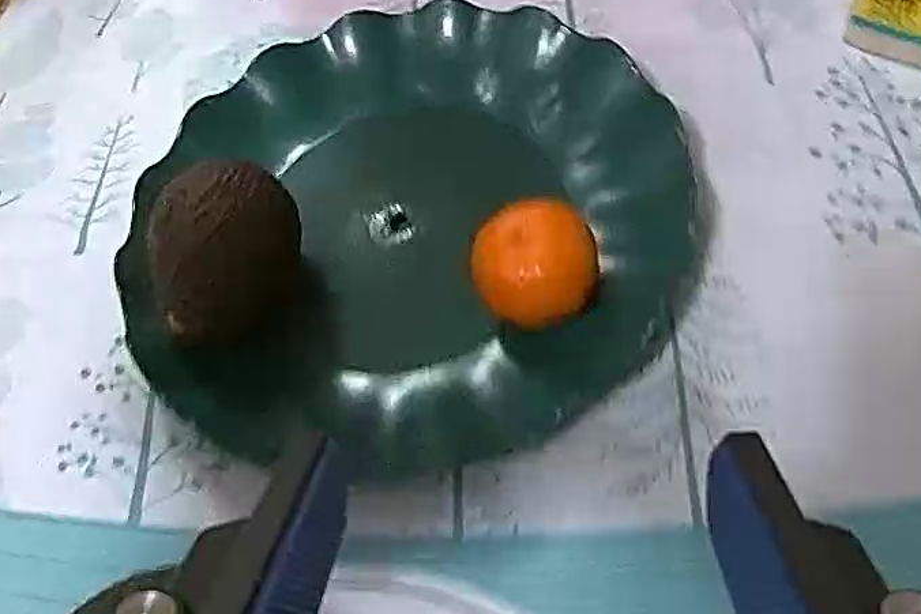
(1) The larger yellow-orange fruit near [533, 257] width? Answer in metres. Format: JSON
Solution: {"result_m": 0.045}
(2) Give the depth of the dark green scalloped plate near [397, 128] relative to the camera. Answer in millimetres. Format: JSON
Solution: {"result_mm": 376}
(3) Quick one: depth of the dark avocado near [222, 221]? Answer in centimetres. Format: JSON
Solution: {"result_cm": 29.0}
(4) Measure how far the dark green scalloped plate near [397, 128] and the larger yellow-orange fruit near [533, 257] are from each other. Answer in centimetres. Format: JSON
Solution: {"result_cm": 12.1}
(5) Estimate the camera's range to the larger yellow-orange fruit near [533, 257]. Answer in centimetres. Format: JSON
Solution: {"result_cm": 28.8}
